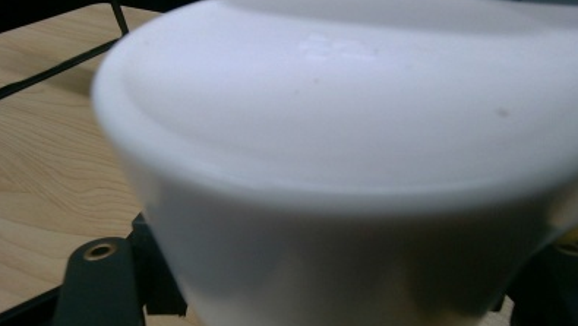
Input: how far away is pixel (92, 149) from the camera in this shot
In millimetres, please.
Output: 227
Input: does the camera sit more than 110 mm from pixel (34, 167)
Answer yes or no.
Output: yes
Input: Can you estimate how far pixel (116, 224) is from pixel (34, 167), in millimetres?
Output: 88
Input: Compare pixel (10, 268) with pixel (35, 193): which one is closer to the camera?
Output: pixel (10, 268)
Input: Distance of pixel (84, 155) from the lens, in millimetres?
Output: 222
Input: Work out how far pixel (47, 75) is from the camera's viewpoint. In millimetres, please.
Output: 307
